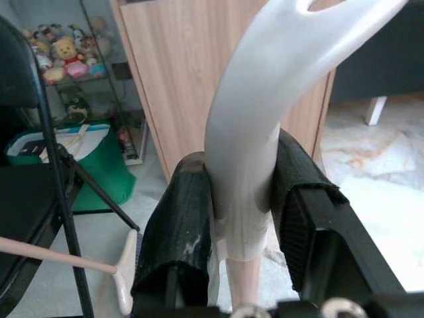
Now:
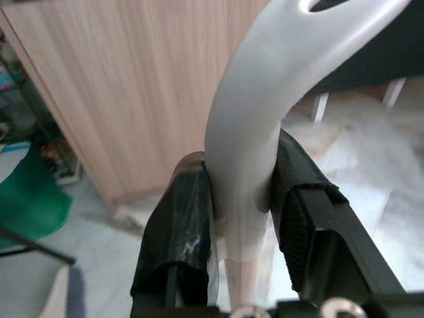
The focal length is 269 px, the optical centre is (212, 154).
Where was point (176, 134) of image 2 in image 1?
hidden
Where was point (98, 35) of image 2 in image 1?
[187, 30]
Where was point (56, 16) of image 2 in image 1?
[158, 14]
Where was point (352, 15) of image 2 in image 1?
moved
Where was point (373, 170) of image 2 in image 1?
out of view
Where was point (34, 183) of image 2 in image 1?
[110, 159]
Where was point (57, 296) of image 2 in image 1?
[129, 254]
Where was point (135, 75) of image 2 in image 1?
[212, 67]
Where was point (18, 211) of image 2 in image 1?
[97, 181]
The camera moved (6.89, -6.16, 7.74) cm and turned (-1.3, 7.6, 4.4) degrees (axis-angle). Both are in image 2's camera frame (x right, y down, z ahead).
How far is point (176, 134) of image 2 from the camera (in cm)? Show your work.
Match in image 1: hidden, so can't triangulate
Estimated depth: about 79.2 cm
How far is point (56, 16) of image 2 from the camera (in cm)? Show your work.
Match in image 1: (158, 14)
Lens distortion: small
With the camera's turn undone = (158, 14) rotated by (1.3, -7.6, -4.4) degrees = (107, 7)
Disparity in x = 107 - 56 = 51 px
Pixels from centre = 107 - 212 = -105 px
Depth = (focal length * move right - pixels from centre * move ahead) / disparity = (269 * 6.89 - (-105) * 7.74) / 51 = (1853.41 - (-812.7)) / 51 = 2666.11 / 51 = 52.3 cm
